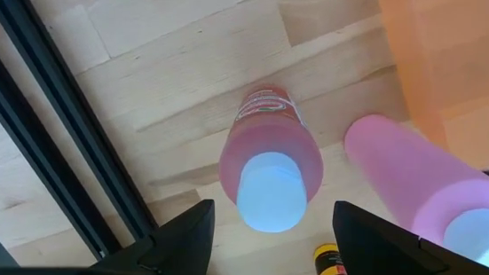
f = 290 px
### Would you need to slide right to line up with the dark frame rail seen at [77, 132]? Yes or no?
No.

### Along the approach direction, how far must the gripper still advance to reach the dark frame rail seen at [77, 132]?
~0.154m.

